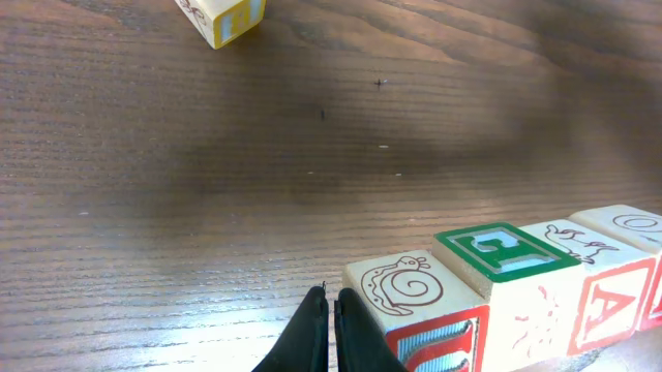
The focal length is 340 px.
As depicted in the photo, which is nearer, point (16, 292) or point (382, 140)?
point (16, 292)

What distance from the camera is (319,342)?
68mm

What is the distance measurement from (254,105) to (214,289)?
90 mm

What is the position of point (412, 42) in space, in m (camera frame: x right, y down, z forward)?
(0.046, -0.085, 0.196)

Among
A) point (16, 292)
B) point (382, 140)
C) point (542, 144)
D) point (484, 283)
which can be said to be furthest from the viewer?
point (542, 144)

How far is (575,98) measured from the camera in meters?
0.234

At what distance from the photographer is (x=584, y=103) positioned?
9.31 inches

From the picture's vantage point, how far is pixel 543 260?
91mm

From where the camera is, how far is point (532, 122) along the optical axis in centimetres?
22.0

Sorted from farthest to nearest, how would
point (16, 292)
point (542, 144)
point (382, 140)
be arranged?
1. point (542, 144)
2. point (382, 140)
3. point (16, 292)

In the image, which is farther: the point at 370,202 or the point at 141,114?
the point at 370,202

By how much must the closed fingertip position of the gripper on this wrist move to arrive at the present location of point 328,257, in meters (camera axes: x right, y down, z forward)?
(-0.002, 0.003, 0.078)

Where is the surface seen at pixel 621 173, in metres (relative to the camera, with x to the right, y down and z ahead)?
(0.211, -0.010, 0.244)

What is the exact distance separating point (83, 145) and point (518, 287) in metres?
0.171

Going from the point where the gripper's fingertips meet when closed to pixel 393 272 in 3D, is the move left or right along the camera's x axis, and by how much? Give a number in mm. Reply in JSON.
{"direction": "right", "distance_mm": 18}

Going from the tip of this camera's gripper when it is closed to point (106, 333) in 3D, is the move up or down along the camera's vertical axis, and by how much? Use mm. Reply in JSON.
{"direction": "down", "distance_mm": 29}

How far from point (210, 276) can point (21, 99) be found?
0.107m

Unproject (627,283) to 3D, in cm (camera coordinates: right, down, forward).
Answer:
(8.6, 2.8, 9.8)

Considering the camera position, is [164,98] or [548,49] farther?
[548,49]

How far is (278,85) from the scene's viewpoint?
0.171 meters

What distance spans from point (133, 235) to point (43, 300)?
0.041 metres

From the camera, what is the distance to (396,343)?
7.7 centimetres

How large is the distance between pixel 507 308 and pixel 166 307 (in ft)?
0.451

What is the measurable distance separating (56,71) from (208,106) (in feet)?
0.204

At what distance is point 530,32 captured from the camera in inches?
8.85

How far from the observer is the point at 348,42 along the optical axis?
0.602 feet

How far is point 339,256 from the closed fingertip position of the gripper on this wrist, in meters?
0.080
